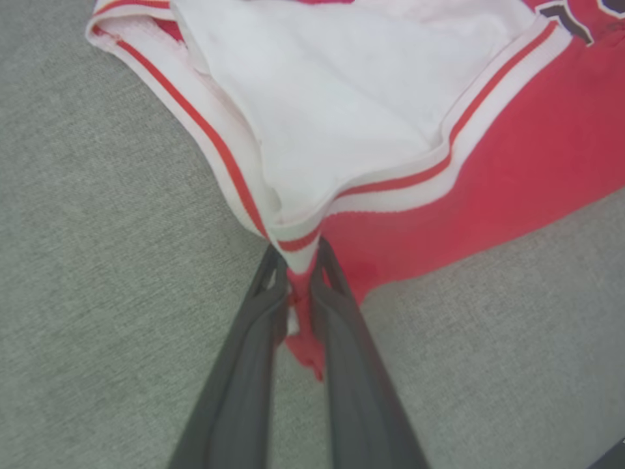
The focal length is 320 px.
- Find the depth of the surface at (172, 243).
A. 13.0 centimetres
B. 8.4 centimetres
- A
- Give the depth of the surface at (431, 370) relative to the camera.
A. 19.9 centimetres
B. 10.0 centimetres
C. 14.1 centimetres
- C
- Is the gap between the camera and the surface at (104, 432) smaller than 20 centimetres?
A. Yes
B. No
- A
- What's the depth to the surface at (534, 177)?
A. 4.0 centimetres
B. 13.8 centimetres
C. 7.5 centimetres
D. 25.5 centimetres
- B
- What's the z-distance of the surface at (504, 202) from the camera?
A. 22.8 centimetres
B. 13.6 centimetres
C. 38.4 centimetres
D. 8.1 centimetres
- B
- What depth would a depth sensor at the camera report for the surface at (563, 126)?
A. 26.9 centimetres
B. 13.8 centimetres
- B
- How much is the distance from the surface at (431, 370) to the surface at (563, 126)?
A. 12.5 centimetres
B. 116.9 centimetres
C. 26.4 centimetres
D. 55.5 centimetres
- A
